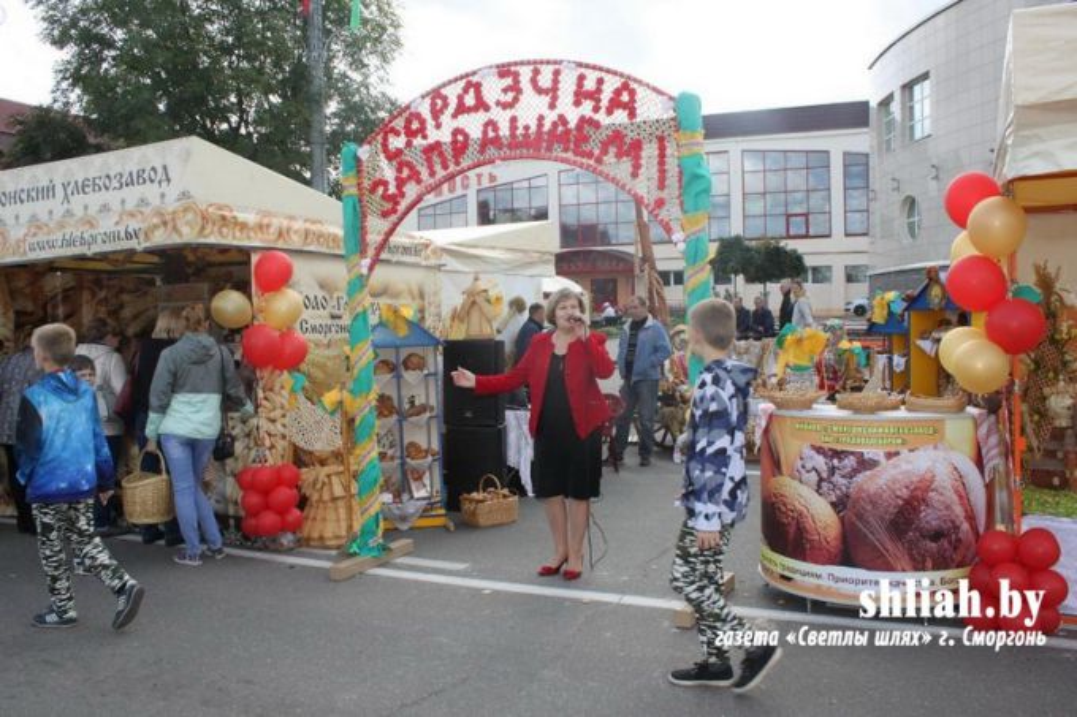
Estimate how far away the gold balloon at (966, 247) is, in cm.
490.2
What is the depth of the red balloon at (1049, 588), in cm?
431.6
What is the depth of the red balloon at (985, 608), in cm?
438.7
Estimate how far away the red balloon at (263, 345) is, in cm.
645.7
